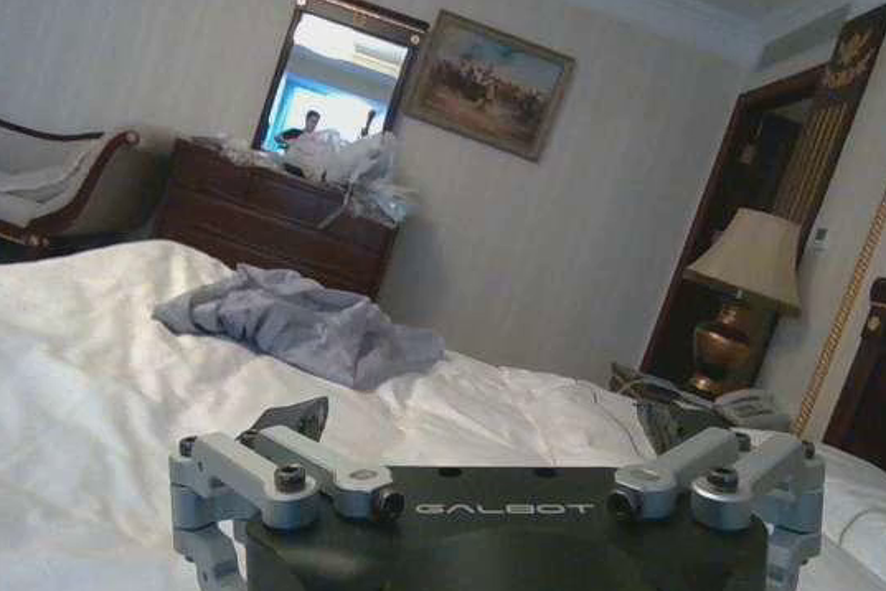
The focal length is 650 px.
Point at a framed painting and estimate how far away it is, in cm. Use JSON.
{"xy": [489, 85], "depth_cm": 365.0}
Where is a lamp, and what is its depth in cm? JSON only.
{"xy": [749, 264], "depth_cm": 232.5}
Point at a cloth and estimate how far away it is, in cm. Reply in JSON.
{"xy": [335, 335], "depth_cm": 124.5}
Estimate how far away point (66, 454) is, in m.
0.638
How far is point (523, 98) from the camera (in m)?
3.662
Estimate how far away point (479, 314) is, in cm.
377.4
